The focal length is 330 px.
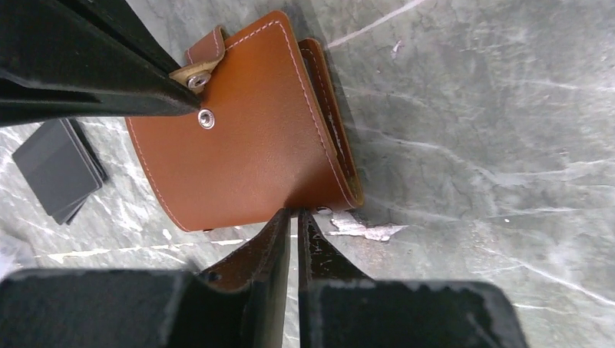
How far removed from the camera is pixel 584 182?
0.354 ft

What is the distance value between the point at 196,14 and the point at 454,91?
0.377ft

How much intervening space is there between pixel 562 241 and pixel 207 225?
6.04 inches

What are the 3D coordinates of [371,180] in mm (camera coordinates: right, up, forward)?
(27, -3, 140)

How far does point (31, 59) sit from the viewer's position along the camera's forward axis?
0.230 ft

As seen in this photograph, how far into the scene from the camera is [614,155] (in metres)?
0.102

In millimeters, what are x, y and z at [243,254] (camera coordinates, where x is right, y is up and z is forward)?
(-17, -22, 91)

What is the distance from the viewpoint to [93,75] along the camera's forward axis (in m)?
0.086

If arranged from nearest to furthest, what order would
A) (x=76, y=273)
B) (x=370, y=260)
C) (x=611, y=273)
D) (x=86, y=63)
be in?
(x=76, y=273) < (x=86, y=63) < (x=611, y=273) < (x=370, y=260)

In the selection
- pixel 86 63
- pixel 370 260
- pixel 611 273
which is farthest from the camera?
pixel 370 260

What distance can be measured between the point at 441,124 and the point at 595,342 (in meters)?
0.102

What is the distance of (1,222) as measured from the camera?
0.323 metres

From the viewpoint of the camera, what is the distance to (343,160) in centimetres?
13.4

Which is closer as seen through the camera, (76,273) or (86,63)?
(76,273)

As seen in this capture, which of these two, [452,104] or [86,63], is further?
[452,104]

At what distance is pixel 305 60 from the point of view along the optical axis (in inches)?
4.99

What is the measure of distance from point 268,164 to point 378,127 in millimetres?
47

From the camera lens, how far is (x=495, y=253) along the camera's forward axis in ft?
0.420

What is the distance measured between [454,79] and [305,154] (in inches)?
2.36

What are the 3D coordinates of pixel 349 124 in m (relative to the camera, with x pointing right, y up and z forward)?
(0.017, 0.020, 0.136)

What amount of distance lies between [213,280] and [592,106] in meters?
0.120

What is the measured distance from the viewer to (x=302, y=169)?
13.5 cm

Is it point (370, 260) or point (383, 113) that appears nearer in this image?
point (383, 113)
